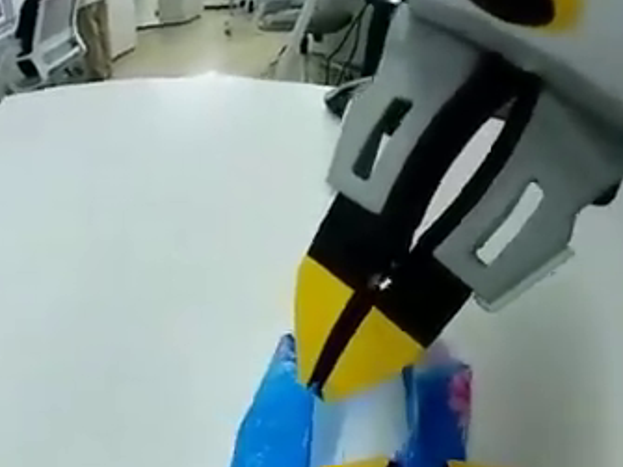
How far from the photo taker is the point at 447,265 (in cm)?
10.0

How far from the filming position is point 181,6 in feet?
11.29

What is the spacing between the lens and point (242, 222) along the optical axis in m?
0.30

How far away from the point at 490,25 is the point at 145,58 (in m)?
3.50

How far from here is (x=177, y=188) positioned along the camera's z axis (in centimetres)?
33.6

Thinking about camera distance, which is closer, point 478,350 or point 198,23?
point 478,350

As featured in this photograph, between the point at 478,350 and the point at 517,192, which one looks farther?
the point at 478,350

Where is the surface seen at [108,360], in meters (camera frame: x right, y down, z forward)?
(-0.135, 0.073, 0.218)

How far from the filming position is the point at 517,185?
0.293ft

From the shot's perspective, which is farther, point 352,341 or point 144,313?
point 144,313

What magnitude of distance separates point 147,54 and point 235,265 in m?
3.44

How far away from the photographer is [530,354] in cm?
20.5

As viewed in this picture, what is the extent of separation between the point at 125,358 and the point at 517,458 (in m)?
0.24

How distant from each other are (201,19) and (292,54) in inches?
102.05

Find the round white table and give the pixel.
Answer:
(49, 259)

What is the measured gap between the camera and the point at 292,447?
121mm

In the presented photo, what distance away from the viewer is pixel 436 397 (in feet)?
0.46

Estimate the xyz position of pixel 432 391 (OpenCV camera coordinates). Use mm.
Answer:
(47, 64, 143)
